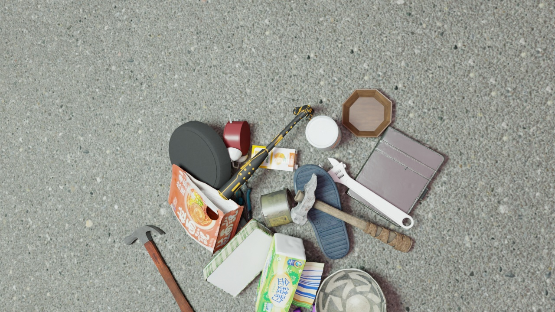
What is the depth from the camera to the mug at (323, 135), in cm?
100.6
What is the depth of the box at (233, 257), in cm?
104.5
